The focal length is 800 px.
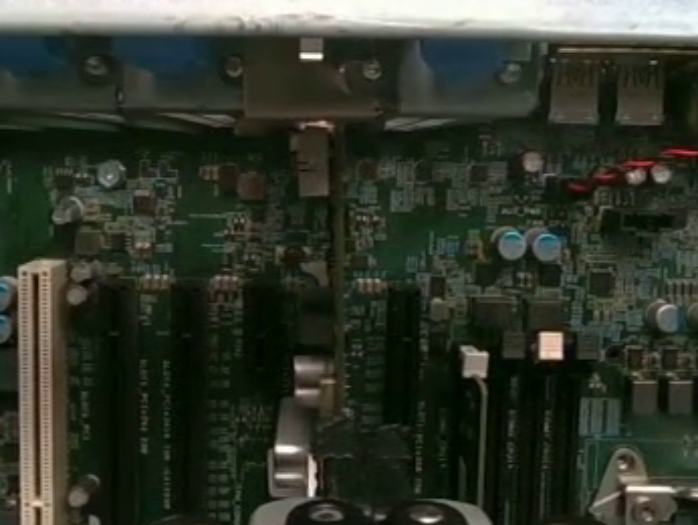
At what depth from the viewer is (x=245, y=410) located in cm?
23.6

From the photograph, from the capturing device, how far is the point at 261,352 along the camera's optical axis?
0.231m

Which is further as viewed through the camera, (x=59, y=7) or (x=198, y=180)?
(x=198, y=180)

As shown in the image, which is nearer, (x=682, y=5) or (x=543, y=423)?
(x=682, y=5)

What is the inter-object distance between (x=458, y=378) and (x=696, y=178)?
0.296 feet

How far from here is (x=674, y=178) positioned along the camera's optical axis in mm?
230

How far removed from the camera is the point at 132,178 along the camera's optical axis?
0.225 m

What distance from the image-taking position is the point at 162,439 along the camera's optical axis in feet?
0.772

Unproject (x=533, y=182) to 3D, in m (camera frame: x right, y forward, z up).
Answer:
(0.053, 0.229, 0.023)

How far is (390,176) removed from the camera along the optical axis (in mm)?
228

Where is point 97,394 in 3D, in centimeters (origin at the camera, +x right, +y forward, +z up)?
(-7.3, 23.2, -3.8)

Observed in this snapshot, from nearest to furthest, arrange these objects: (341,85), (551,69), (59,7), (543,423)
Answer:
(59,7) < (341,85) < (551,69) < (543,423)

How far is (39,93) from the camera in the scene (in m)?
0.116

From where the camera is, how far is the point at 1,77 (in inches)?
4.50

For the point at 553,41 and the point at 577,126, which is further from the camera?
the point at 577,126

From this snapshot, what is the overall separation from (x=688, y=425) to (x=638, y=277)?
0.047 meters

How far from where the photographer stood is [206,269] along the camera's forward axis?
0.229 metres

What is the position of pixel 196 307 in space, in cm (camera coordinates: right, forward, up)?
(-4.3, 22.6, -1.3)

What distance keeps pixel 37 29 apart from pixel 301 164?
0.289ft

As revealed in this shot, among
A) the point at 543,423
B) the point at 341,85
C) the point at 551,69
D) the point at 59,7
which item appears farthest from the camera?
the point at 543,423

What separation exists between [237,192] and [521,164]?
0.082m

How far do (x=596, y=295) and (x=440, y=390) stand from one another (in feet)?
0.174

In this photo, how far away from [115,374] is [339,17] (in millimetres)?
177
